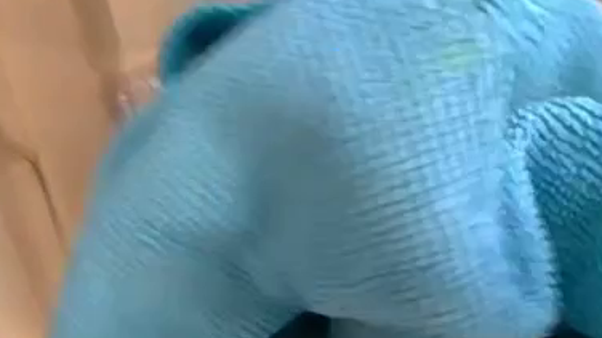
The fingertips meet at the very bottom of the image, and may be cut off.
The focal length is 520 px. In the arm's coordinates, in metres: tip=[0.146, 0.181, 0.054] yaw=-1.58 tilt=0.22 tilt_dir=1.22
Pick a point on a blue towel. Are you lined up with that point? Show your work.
Blue towel: at (409, 164)
Spot straight below the gripper: (425, 326)
Error right in the picture ≈ 0.000 m
Error up in the picture ≈ 0.038 m
Picture right, in the arm's axes = (cos(yaw), sin(yaw)) = (cos(-1.58), sin(-1.58)) = (-0.009, -1.000)
Picture up, in the arm's axes = (-sin(yaw), cos(yaw)) = (1.000, -0.009)
Move = error right × picture right + error up × picture up = 0.000 × (-0.009, -1.000) + 0.038 × (1.000, -0.009) = (0.038, 0.000) m
Goal = tip + move = (0.146, 0.181) + (0.038, 0.000) = (0.184, 0.181) m
Length of the move = √(0.038² + 0.000²) = 0.038 m
Lined up (within 0.02 m)? 0.038 ≥ 0.02, so no
